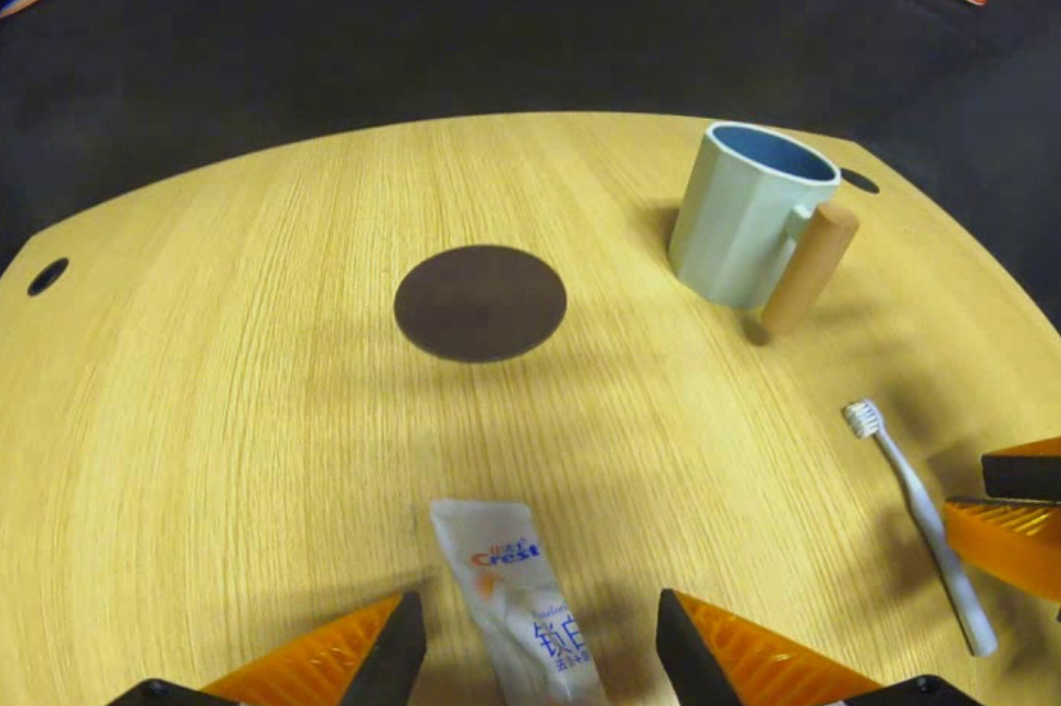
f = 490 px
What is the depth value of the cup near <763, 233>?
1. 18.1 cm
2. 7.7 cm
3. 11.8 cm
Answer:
1
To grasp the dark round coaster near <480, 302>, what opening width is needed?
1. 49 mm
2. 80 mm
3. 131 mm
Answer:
2
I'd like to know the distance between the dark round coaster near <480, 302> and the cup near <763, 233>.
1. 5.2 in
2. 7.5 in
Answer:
1
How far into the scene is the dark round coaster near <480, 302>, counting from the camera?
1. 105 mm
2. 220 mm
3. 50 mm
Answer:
2
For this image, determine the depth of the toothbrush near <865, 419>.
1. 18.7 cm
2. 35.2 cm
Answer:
1
